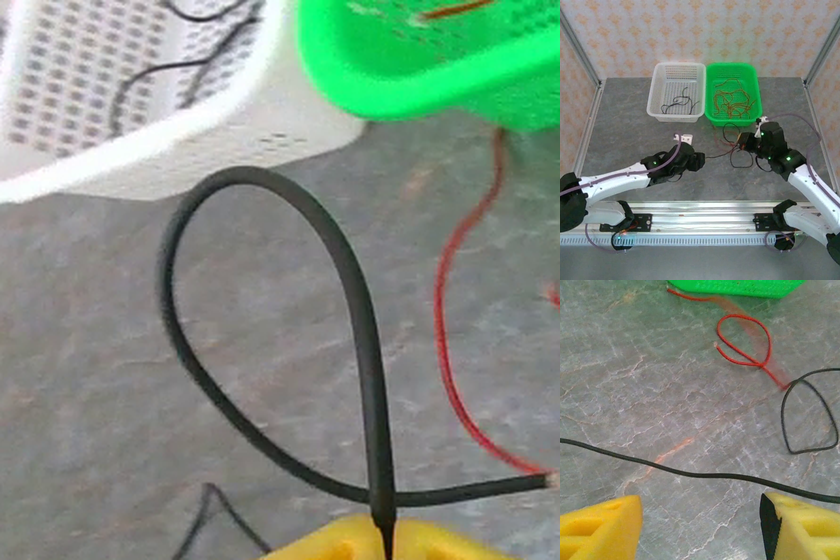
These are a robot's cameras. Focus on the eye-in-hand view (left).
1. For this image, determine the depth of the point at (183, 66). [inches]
20.0
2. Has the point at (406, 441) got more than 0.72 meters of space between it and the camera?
No.
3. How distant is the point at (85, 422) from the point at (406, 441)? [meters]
0.263
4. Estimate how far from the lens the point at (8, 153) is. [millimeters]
477
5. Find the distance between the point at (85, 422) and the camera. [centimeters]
51.1
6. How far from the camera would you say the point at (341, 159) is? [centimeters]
40.3
